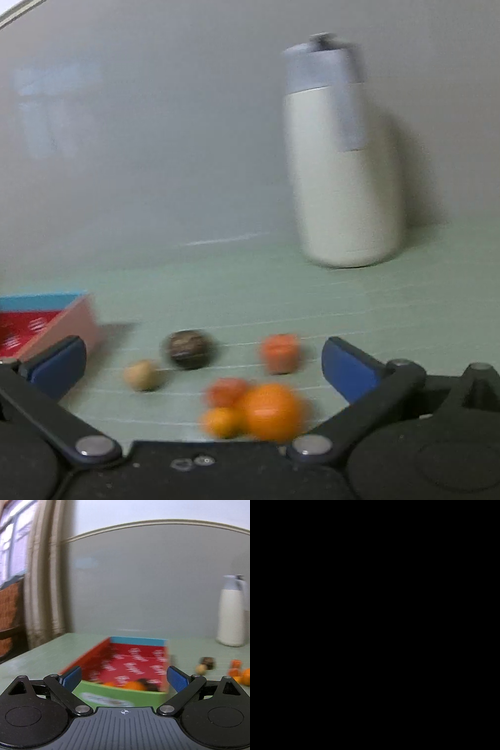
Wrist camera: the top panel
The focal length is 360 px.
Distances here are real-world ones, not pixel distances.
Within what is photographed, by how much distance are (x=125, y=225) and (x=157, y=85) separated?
244 mm

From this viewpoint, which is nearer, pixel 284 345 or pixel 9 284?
pixel 284 345

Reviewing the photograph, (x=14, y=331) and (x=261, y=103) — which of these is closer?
(x=14, y=331)

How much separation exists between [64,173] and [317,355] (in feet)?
1.781

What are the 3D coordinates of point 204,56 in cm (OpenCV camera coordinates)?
(-6.0, -29.2, 49.6)

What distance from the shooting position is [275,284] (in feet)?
1.429

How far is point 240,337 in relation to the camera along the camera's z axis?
1.110ft

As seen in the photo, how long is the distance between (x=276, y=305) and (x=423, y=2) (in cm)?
48.9

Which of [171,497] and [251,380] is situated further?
[251,380]

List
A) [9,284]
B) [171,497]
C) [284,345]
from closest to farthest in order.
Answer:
[171,497], [284,345], [9,284]

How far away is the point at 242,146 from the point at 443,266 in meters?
0.325

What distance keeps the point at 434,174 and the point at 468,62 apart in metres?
0.188

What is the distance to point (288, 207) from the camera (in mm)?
552

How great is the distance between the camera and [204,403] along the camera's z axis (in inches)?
10.10

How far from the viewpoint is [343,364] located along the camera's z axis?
117 millimetres

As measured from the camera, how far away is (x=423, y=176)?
0.501 meters

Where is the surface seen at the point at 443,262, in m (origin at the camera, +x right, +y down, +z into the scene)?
(0.231, 0.014, 0.394)

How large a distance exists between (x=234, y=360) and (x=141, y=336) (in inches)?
4.80

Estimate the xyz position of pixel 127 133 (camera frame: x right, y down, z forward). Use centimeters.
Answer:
(-19.5, -19.1, 55.4)

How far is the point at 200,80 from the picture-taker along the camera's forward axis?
0.510 meters

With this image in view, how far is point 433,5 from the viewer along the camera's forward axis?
41.2 centimetres

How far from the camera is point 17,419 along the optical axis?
0.061 metres

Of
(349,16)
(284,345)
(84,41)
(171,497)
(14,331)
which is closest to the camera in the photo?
(171,497)
